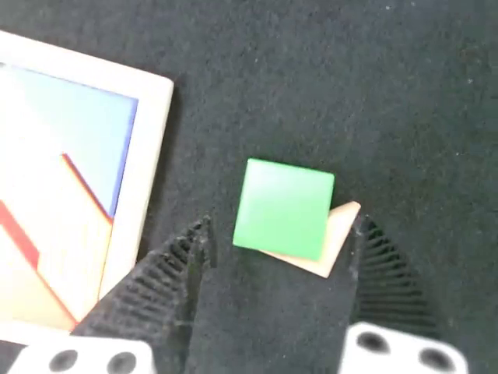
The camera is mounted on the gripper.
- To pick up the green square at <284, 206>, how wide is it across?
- ~3.4 centimeters
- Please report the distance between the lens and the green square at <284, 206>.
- ~13.8 centimeters
